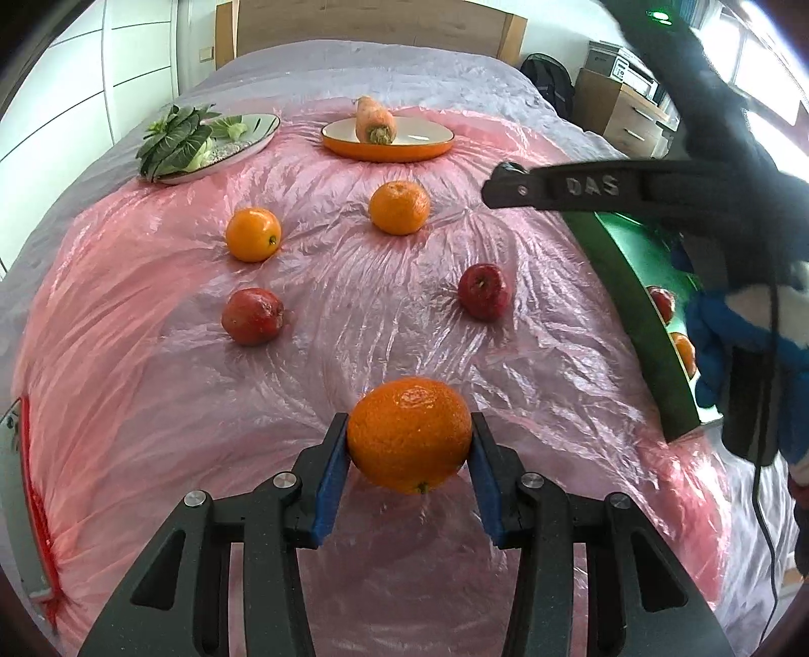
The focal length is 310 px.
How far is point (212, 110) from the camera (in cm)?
40.7
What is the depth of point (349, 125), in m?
0.343
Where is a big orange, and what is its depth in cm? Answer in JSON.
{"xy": [408, 434], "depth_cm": 9.1}
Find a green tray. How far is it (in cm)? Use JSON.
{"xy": [613, 251], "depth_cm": 20.6}
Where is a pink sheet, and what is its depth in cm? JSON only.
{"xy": [147, 407], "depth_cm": 11.4}
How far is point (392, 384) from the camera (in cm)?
10.6
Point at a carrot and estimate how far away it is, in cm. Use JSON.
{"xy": [374, 122], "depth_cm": 28.4}
